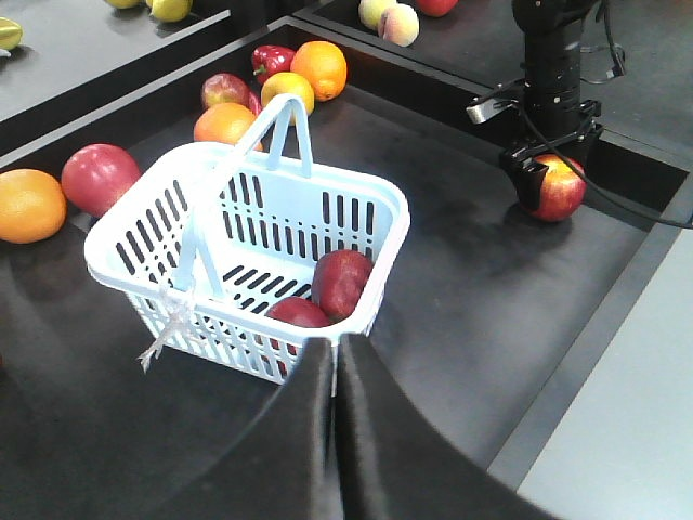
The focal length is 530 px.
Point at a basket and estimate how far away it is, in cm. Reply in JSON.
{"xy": [220, 233], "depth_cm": 65.4}
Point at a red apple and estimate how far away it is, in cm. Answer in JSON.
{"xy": [102, 170], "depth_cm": 67.3}
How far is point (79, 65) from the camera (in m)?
1.019
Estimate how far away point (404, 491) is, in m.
0.062
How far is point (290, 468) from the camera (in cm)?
6.8
